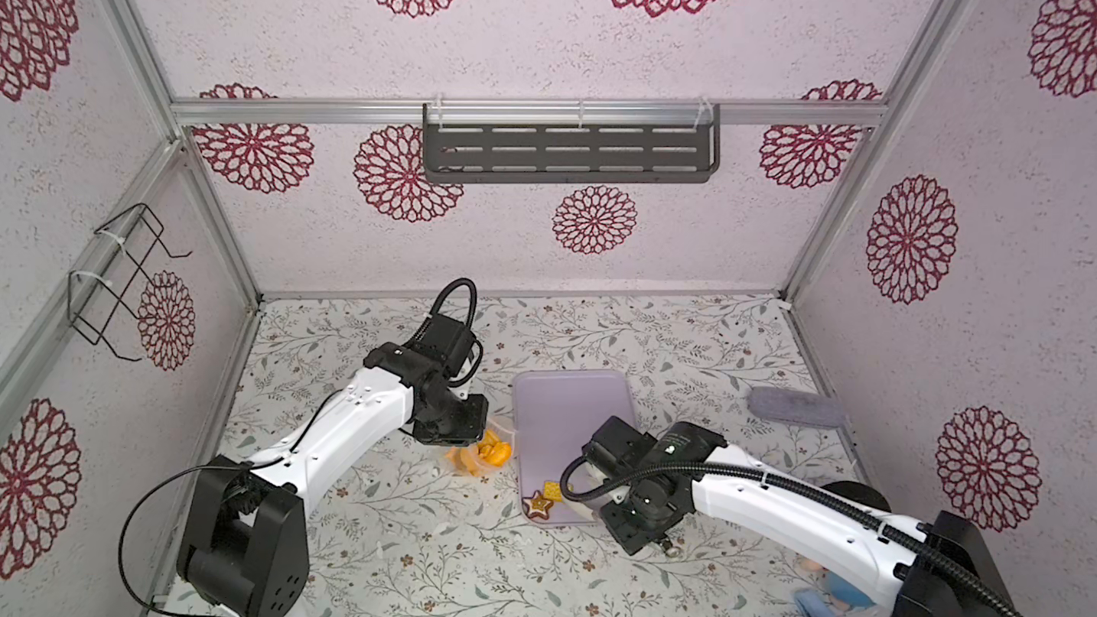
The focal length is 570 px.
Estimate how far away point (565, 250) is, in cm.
121.0
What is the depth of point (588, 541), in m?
0.897
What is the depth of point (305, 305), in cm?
122.9
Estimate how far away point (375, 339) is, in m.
1.165
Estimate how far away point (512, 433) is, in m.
0.891
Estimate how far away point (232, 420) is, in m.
1.049
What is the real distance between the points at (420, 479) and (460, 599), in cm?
20.8
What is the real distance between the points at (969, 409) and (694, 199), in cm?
56.0
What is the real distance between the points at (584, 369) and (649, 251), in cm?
30.4
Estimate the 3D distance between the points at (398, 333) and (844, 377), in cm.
89.1
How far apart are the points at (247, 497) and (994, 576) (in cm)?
61.4
